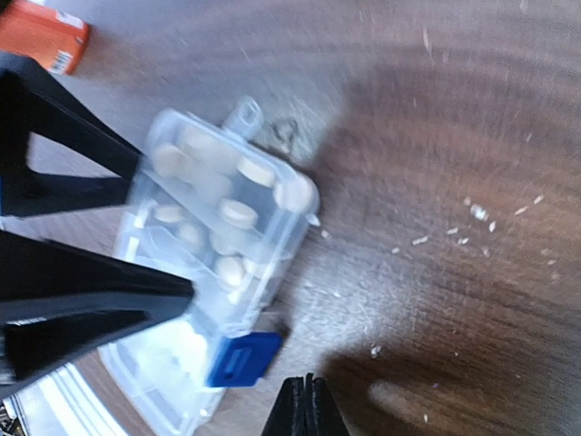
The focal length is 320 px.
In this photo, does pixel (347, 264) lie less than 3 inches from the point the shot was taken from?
nope

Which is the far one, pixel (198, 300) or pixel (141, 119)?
pixel (141, 119)

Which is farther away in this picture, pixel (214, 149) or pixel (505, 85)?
pixel (214, 149)

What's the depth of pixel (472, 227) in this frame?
3.0 inches

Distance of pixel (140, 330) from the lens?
3.5 inches

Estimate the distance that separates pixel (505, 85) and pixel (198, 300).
4.7 inches

